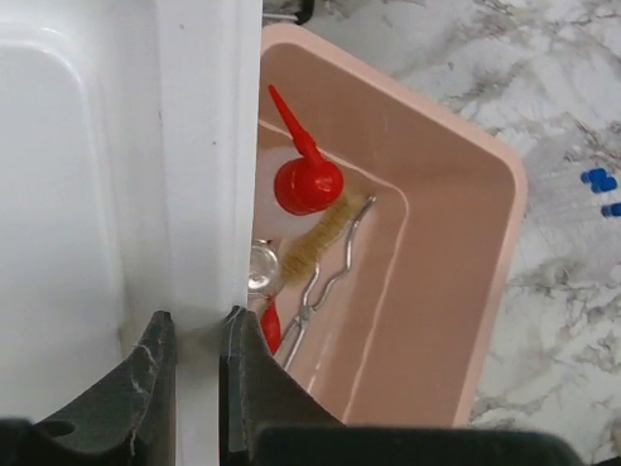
[request] does the surface at (56, 205) sit further than 10 inches away from the lens
(yes/no)
[reply] no
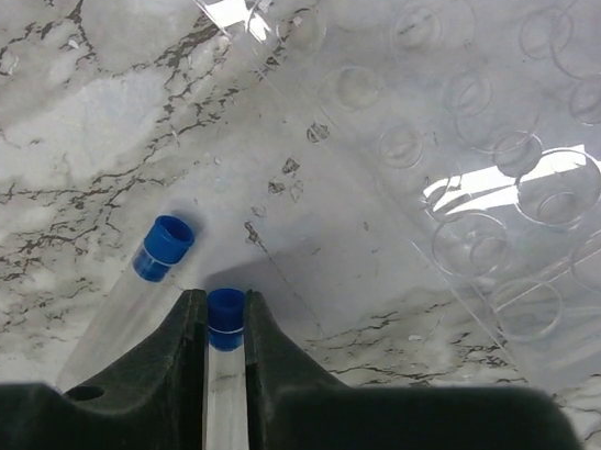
[request] does the surface at (146, 194) sit further than 9 inches away from the lens
(yes/no)
[reply] no
